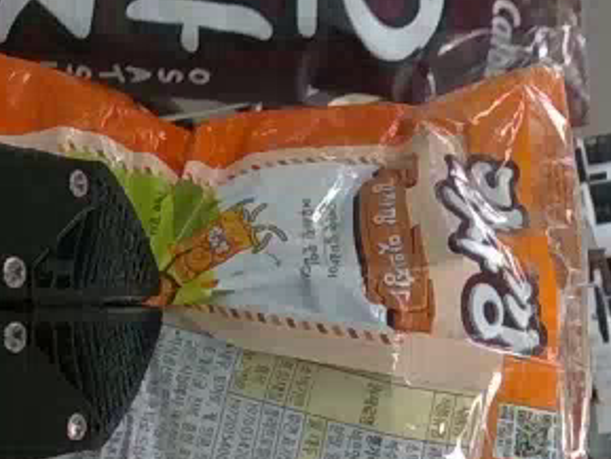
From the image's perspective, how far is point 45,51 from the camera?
267 millimetres

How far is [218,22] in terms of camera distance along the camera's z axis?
263 millimetres

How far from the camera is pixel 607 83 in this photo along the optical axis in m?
2.106

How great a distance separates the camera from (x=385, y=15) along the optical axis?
26.2cm

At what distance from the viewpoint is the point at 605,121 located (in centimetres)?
220.6

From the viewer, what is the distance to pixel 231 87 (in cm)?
27.1

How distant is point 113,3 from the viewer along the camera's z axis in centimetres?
26.5

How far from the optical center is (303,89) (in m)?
0.270

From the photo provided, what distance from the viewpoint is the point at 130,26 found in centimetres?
26.4
